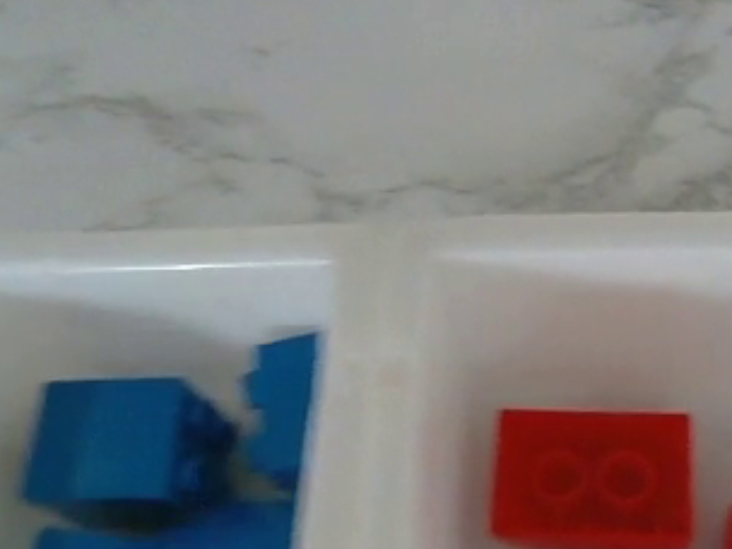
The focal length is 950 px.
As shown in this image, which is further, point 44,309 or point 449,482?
point 44,309

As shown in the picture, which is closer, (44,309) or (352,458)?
(352,458)

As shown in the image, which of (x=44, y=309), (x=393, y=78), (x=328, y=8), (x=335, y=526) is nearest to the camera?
(x=335, y=526)

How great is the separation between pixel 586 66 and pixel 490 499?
149 mm

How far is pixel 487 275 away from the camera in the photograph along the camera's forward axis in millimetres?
194

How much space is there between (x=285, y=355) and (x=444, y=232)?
5.4 centimetres

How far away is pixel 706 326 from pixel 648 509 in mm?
46

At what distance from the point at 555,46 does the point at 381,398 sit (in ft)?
0.570

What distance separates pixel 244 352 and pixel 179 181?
9.8cm

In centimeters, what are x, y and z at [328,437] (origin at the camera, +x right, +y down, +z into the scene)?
(-0.7, 3.1, 18.3)

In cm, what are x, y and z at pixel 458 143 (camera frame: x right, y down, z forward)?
(3.0, -4.1, 30.5)

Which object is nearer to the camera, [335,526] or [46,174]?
[335,526]

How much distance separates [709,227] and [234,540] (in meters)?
0.131

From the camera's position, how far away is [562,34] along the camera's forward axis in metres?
0.316

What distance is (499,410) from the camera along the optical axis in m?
0.233

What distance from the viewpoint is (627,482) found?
0.217m

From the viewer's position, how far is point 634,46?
1.008ft

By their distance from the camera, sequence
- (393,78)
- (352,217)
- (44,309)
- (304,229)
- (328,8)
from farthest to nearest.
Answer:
(328,8) → (393,78) → (352,217) → (44,309) → (304,229)

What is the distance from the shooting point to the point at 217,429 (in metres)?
0.256

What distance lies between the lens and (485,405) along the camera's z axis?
232 millimetres

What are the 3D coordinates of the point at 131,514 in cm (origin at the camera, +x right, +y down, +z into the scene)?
(-5.8, 6.0, 24.4)

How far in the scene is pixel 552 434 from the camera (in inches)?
8.88

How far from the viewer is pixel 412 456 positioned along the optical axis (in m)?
0.177
